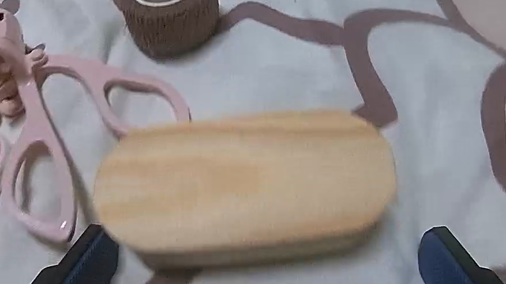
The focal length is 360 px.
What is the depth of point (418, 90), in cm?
13.0
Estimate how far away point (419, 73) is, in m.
0.135
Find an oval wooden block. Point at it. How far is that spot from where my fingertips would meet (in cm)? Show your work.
Where the fingertips would meet: at (274, 225), depth ≈ 12.9 cm
Oval wooden block: at (272, 185), depth ≈ 9.0 cm
Forward = object depth − fingertip depth = 9.0 − 12.9 = -3.9 cm
Right of the fingertips ≈ -0.1 cm
Down from the fingertips ≈ -2.2 cm
Distance = √(forward² + right² + down²) = √((-3.9)² + (-0.1)² + (-2.2)²) = 4.5 cm
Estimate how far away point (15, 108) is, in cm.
12.0
